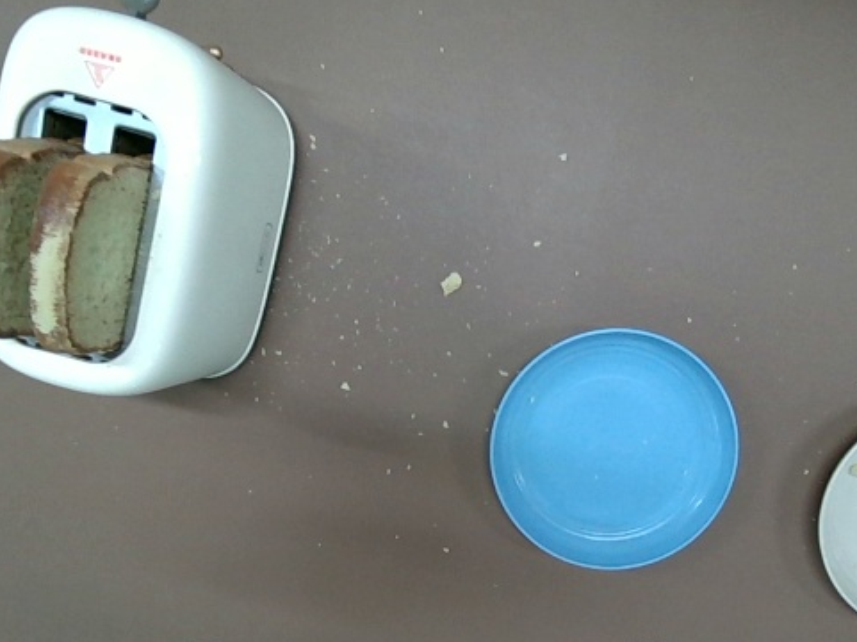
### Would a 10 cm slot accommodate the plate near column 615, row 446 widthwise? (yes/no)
No

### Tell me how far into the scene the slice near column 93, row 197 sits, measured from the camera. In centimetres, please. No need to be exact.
Roughly 35 cm from the viewpoint.

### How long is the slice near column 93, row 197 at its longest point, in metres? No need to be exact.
I'd say 0.10 m.

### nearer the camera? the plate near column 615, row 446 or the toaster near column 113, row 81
The closer one is the toaster.

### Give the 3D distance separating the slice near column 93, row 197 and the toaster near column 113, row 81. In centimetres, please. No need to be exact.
approx 9 cm

